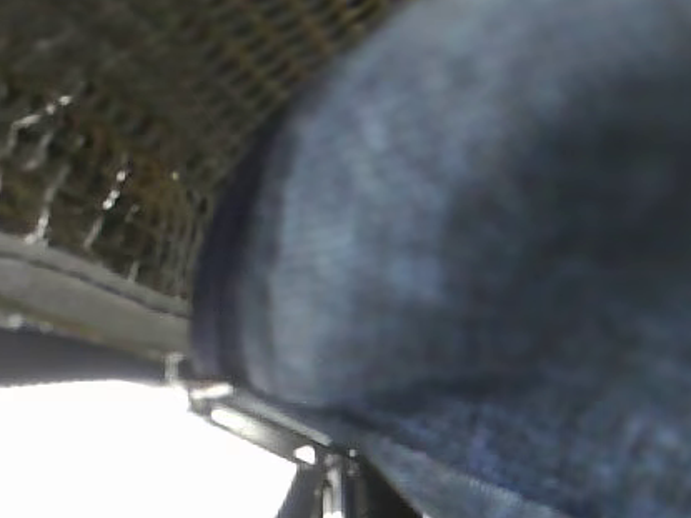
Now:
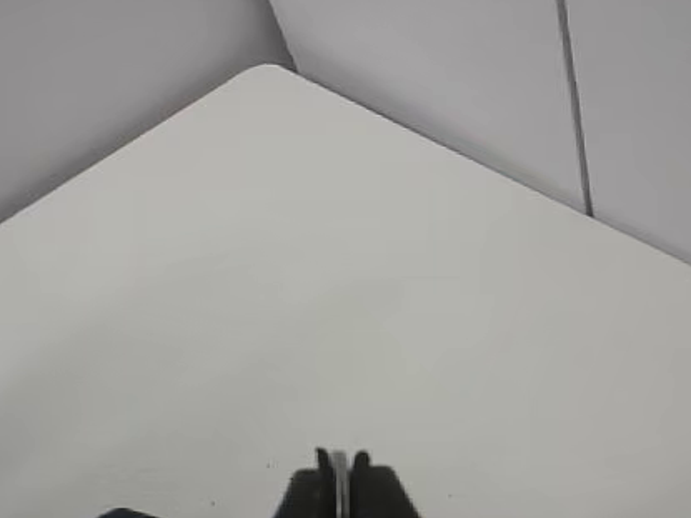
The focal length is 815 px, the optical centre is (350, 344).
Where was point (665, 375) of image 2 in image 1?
out of view
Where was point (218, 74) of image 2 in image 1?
out of view
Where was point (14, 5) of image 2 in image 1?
out of view
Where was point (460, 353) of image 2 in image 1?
out of view
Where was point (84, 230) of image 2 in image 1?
out of view
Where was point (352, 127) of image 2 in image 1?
out of view
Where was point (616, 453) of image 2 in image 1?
out of view
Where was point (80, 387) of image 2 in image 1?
out of view
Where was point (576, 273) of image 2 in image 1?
out of view
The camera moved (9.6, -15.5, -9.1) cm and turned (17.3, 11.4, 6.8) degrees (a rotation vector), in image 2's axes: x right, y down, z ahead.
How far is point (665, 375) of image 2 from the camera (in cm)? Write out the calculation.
Same point in image 1: out of view, so can't triangulate
Estimated depth ≈ 37.5 cm
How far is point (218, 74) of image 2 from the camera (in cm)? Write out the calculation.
Same point in image 1: out of view, so can't triangulate
Estimated depth ≈ 74.6 cm
